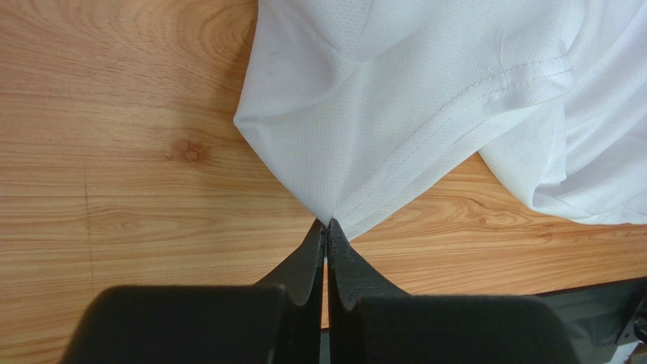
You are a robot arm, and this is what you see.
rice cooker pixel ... no rice cooker in view
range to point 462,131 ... 16.9 centimetres
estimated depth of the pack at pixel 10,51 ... not found
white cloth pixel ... 395,91
